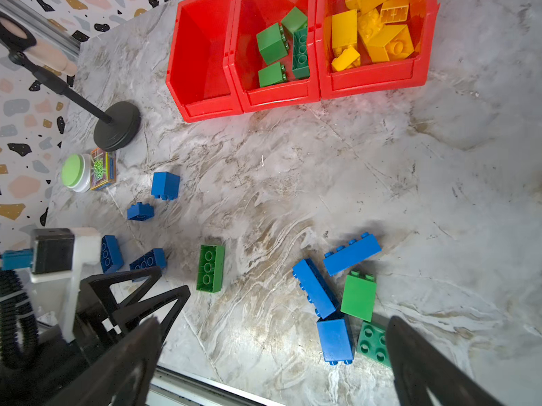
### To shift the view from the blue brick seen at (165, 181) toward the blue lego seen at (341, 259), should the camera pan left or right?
right

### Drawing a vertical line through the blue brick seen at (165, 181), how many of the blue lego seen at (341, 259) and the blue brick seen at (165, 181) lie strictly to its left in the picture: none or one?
none

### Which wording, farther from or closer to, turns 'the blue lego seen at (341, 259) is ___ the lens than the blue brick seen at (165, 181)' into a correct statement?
closer to

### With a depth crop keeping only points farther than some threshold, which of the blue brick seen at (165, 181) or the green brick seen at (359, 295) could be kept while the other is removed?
the blue brick

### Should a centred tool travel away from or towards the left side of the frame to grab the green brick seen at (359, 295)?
away from

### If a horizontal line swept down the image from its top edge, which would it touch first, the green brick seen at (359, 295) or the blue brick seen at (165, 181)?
the blue brick

